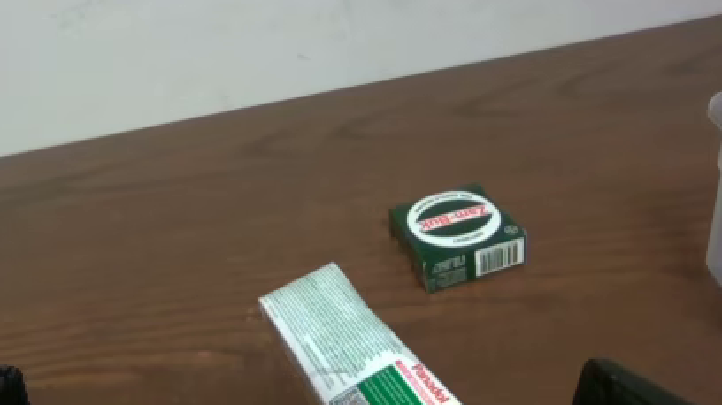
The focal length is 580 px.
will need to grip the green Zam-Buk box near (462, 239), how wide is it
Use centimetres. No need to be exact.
It's about 6 centimetres across.
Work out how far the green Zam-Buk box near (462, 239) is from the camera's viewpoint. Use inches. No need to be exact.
Its depth is about 13 inches.
